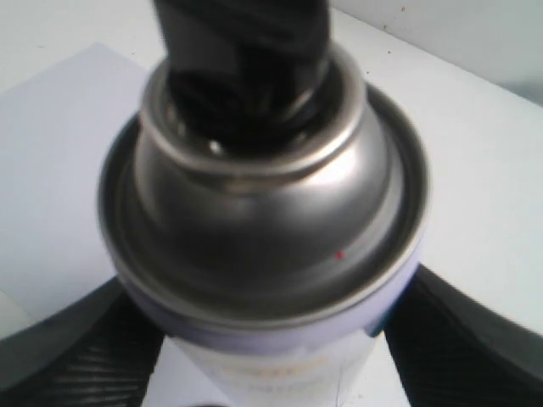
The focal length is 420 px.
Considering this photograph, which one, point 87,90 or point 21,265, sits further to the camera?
point 87,90

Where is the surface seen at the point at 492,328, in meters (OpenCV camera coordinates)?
(0.043, 0.027, 0.081)

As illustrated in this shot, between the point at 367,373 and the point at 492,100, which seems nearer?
the point at 367,373

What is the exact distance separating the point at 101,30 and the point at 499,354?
1.493 feet

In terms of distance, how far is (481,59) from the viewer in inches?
18.45

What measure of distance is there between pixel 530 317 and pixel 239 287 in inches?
12.45

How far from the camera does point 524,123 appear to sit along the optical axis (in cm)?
44.4

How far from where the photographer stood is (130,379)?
0.100 metres

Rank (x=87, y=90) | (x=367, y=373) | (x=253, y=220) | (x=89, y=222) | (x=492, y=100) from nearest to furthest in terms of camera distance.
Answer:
(x=253, y=220)
(x=367, y=373)
(x=89, y=222)
(x=87, y=90)
(x=492, y=100)

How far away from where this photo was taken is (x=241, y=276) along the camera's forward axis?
7.6cm

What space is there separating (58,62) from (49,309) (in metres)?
0.240

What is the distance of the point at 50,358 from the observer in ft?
0.237

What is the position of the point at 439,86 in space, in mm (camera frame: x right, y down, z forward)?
(184, -110, 460)

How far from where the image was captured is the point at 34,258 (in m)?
0.278

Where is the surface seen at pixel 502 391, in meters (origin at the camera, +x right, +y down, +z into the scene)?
(0.040, 0.035, 0.073)

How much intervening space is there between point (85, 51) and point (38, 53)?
1.60 inches

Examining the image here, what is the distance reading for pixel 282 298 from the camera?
2.98 inches

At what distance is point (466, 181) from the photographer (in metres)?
0.382

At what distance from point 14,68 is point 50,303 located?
232 mm

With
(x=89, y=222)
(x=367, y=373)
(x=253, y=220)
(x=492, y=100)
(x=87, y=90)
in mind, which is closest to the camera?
(x=253, y=220)

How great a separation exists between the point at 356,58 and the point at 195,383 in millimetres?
367

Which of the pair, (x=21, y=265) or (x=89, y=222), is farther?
(x=89, y=222)

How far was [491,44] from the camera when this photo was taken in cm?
45.1
